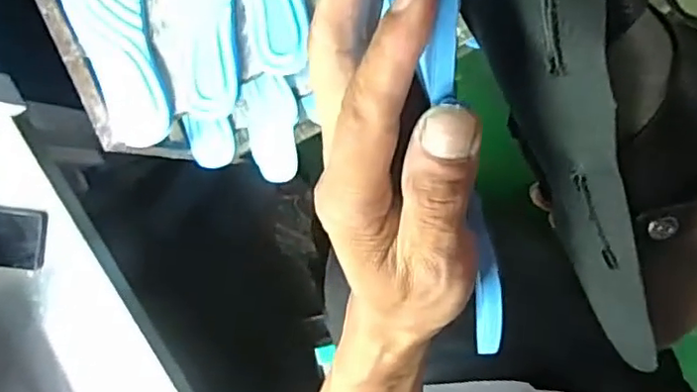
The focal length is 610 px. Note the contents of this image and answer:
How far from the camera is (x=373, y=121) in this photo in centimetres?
19.9

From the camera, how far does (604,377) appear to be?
0.512 metres

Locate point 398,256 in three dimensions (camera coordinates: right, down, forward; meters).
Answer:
(0.019, 0.023, 0.234)

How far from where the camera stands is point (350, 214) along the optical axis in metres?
0.228

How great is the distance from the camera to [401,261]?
234 millimetres

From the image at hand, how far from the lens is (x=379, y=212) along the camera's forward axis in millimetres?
228

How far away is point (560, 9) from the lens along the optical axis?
186 millimetres

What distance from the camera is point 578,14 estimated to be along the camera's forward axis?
0.608 ft

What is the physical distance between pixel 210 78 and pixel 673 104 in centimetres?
46.4

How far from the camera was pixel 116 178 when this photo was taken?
3.731 feet

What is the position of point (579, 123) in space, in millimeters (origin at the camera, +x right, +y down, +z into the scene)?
(82, -26, 214)

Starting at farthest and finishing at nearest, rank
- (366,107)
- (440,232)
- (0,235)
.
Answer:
1. (0,235)
2. (440,232)
3. (366,107)

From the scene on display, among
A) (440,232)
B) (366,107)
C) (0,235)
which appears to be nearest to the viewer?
(366,107)

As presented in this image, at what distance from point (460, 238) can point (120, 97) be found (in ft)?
1.575

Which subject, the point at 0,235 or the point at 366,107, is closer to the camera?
the point at 366,107

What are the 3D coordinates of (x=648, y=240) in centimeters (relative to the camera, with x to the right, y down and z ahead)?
(12.0, 1.7, 24.2)

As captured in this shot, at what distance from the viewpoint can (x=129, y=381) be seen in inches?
41.38

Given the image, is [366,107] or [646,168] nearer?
[366,107]

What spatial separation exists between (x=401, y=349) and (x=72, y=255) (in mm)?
847

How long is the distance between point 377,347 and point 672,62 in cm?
17.4

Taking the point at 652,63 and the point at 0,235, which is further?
the point at 0,235

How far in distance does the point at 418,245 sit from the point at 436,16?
85mm

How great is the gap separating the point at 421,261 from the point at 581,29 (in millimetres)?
99
